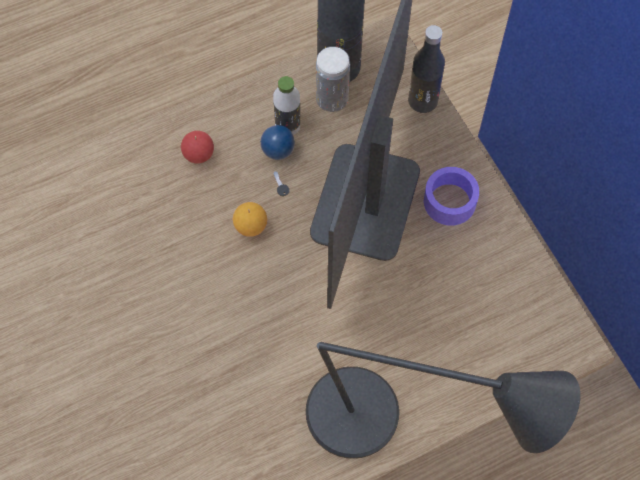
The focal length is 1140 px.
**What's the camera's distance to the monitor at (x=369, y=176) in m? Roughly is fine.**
I'd say 2.0 m.

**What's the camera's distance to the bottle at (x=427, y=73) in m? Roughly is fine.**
I'd say 2.1 m.

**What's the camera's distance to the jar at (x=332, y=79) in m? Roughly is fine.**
I'd say 2.1 m.

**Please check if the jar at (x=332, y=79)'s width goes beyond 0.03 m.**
yes

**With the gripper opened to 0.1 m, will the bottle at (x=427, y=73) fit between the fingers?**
yes

